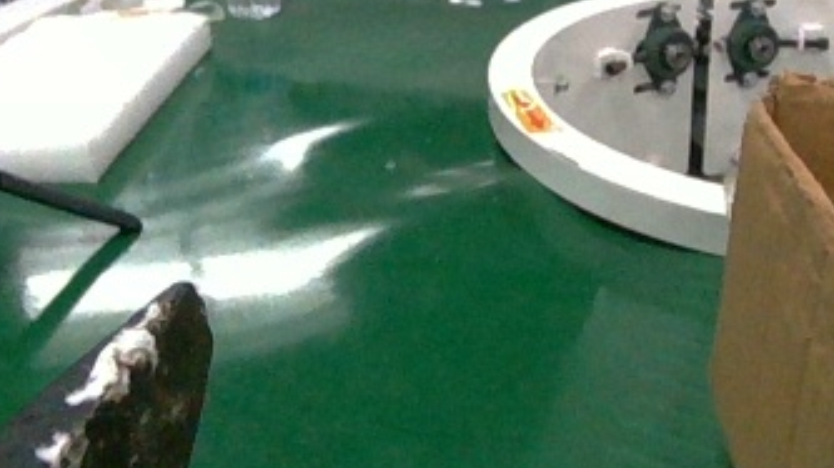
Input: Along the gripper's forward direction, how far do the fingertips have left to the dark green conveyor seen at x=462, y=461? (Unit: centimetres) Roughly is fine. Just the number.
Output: 27
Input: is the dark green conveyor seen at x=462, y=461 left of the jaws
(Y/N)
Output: Y
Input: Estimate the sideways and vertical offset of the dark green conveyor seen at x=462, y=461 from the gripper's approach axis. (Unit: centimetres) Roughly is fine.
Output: 5 to the left; 35 down
